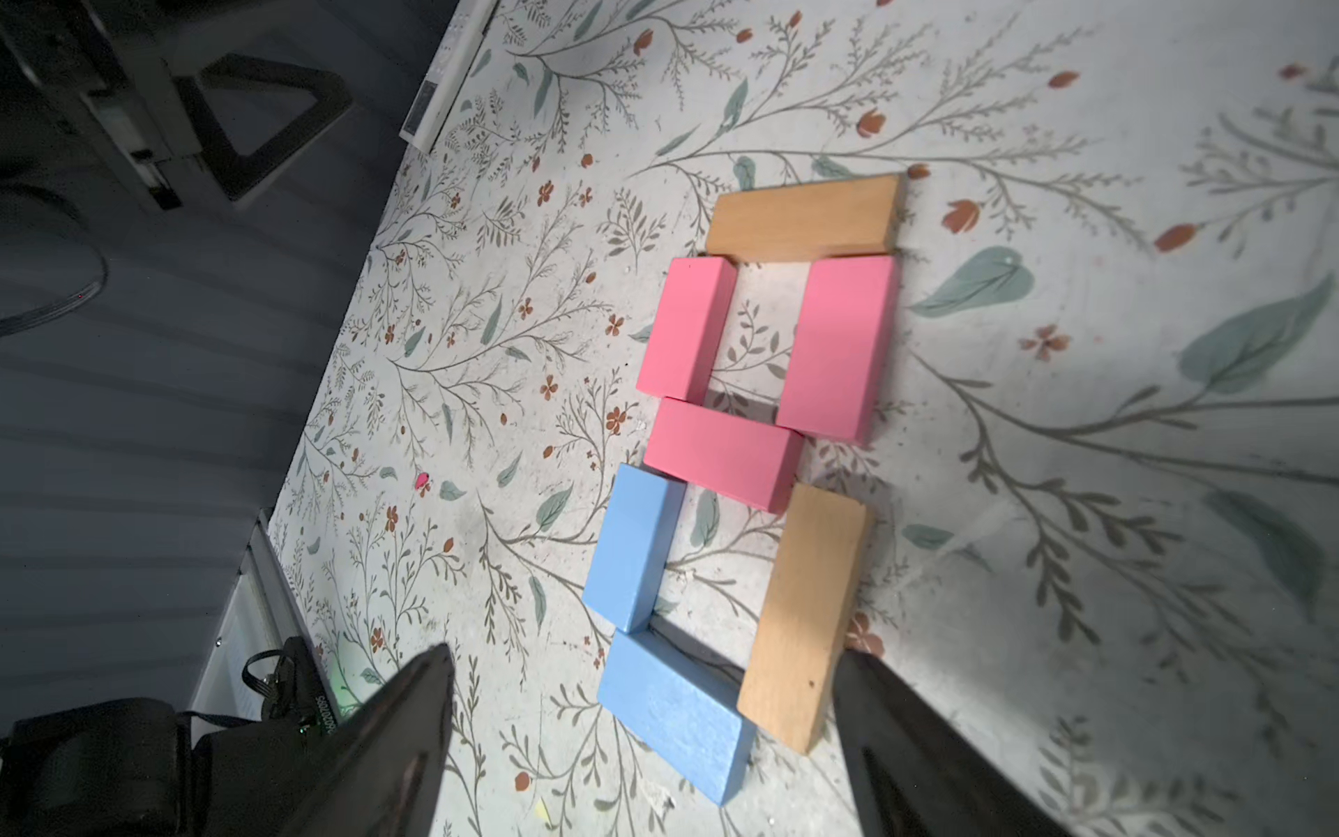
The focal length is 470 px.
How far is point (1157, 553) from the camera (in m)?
0.118
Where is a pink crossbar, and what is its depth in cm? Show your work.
Position in the image: (844, 333)
Edges: (820, 436), (860, 257)
Apparent size = sqrt((860 - 820)^2 + (436 - 257)^2) = 183 px
Physical size: about 6.0 cm
Distance = focal length * physical size / apparent size = 470 * 6.0 / 183 = 15.4 cm
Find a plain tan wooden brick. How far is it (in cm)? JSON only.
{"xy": [816, 570], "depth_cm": 15.3}
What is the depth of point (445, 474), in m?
0.322
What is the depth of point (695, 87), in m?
0.255
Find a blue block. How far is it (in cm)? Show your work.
Position in the image: (662, 692)
Edges: (648, 744), (711, 671)
Apparent size = sqrt((711 - 648)^2 + (744 - 671)^2) = 96 px
Physical size: about 3.4 cm
Distance = focal length * physical size / apparent size = 470 * 3.4 / 96 = 16.6 cm
